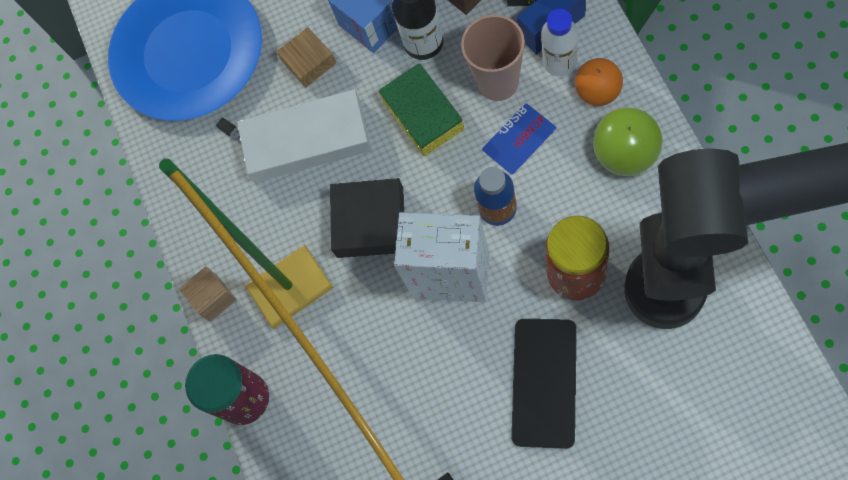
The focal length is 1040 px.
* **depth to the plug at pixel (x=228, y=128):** 1.39 meters
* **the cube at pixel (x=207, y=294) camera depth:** 1.28 meters
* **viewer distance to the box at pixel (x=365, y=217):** 1.29 meters
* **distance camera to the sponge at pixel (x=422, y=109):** 1.33 meters
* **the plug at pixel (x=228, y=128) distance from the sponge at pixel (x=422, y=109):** 0.26 meters
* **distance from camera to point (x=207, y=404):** 1.16 meters
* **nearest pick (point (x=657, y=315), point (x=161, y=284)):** Point (x=657, y=315)
